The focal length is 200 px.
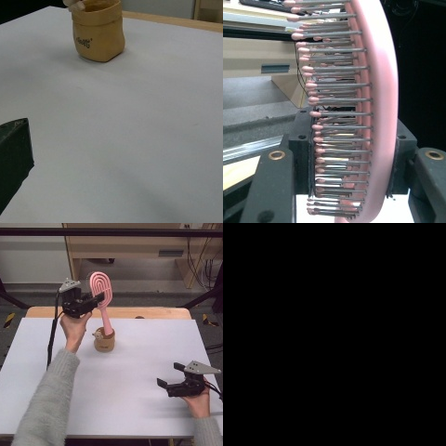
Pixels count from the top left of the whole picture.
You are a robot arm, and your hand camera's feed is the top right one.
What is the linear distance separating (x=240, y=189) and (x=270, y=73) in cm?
145.9

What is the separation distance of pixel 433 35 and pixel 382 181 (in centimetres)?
124.5

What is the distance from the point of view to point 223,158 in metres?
1.125

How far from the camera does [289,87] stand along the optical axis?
5.948 feet

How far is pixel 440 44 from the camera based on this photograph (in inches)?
43.44

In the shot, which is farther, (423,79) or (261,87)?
(261,87)

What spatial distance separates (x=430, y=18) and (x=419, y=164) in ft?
4.176

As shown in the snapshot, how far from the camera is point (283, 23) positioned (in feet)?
3.881

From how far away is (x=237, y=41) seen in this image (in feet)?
3.831

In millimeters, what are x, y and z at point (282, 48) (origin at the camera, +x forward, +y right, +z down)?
(1378, -360, -435)

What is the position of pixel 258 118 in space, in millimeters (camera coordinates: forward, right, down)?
(1501, -578, 53)

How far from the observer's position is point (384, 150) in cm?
7.7

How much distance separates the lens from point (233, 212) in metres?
0.061

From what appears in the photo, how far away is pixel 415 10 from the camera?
3.881ft

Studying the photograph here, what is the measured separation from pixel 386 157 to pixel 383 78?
0.098ft

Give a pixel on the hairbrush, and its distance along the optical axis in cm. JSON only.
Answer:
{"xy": [375, 115], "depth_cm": 7.4}

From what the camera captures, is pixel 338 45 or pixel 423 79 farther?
pixel 423 79

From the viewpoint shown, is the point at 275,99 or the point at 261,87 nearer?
the point at 275,99
